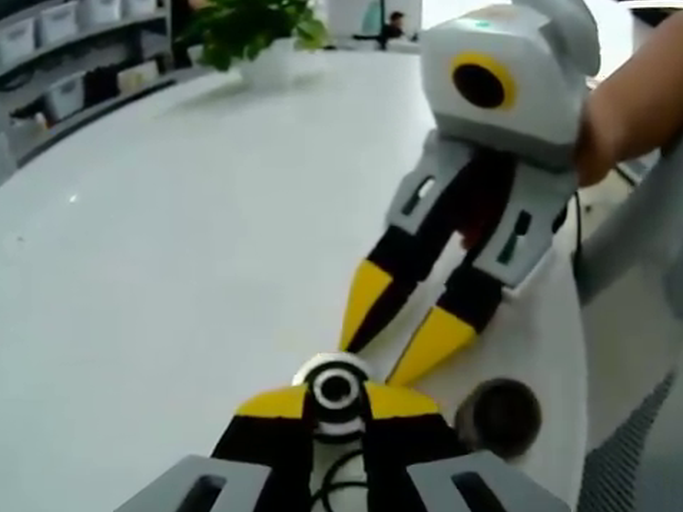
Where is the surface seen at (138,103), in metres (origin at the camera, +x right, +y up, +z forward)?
(-0.678, 0.507, 0.756)

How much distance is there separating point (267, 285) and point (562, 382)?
0.198 m

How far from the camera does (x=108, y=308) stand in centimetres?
17.3

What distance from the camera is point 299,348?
16.1 centimetres

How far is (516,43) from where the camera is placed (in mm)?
74

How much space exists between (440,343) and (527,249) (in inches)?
2.14

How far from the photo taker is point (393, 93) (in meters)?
0.587

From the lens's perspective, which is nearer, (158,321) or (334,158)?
(158,321)

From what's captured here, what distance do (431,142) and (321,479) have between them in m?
0.177

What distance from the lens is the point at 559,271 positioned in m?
0.199

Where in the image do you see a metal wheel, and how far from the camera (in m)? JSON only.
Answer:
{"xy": [334, 388], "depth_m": 0.126}

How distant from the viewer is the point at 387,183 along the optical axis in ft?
0.947

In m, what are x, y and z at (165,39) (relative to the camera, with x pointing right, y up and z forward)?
(-1.544, 1.911, 1.841)

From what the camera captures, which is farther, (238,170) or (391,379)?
(238,170)

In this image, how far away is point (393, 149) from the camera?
1.153 feet

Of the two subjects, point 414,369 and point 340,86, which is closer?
point 414,369

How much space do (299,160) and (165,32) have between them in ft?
9.164

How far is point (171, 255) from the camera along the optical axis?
0.707 feet
